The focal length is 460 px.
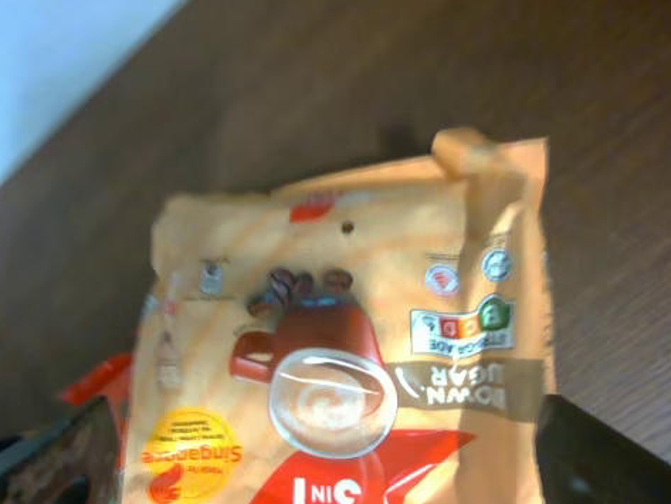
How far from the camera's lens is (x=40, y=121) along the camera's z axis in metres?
0.350

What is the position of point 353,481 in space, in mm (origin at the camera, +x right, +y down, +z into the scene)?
(7, 87, 174)

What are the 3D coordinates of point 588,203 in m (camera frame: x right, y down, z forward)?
(0.123, -0.024, 0.225)

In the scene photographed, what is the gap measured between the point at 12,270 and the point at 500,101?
35.5cm

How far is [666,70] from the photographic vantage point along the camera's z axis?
8.81 inches

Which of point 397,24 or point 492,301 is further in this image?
point 397,24

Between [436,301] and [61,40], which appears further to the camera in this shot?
[61,40]

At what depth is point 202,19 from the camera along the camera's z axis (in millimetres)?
319

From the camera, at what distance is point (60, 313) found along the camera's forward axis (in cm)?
31.7

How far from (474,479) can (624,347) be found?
0.100 meters

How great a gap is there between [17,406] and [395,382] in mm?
285

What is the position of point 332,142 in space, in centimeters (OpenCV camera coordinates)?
(-0.2, -6.5, 27.3)

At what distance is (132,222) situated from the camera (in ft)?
1.017

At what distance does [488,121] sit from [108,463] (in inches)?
9.08

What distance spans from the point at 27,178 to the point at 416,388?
1.099 feet

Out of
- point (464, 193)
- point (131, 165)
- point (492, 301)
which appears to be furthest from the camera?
point (131, 165)

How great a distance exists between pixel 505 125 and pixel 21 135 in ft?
1.150

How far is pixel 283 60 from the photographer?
29.3 centimetres

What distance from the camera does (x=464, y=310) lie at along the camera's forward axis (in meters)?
0.181

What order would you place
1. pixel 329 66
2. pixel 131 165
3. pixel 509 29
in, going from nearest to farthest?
pixel 509 29, pixel 329 66, pixel 131 165

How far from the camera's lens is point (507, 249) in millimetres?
179

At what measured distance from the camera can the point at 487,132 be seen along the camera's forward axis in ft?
0.806

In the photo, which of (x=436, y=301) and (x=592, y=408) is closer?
(x=436, y=301)
